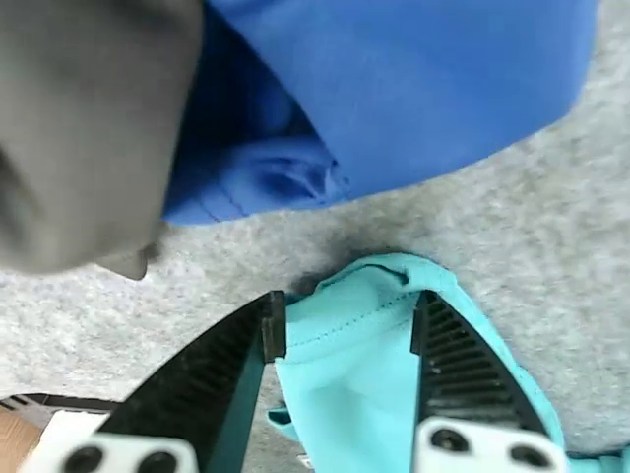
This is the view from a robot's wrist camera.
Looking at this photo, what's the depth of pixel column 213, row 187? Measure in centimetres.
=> 9.8 centimetres
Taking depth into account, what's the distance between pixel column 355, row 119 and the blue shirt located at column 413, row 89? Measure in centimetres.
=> 1.1 centimetres
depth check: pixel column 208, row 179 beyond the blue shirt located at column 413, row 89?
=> yes
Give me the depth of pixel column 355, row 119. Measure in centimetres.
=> 7.8 centimetres
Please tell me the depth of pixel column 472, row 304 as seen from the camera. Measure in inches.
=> 5.4 inches
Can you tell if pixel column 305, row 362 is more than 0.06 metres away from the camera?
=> yes
